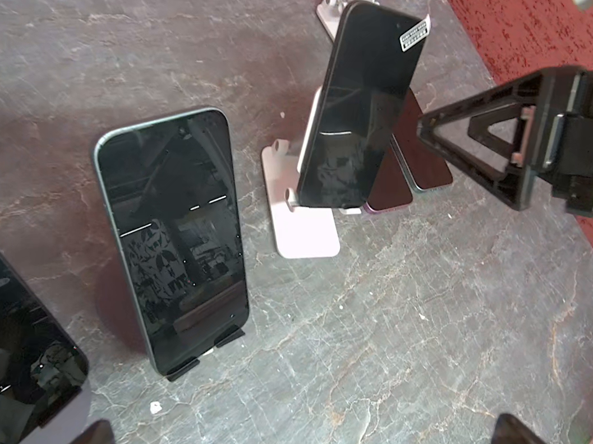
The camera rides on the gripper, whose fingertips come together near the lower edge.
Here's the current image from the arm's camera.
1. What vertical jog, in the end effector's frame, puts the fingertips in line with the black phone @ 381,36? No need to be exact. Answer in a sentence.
It's 8 cm up in the gripper's frame.
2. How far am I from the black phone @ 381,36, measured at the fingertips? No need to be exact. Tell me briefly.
24 cm, roughly.
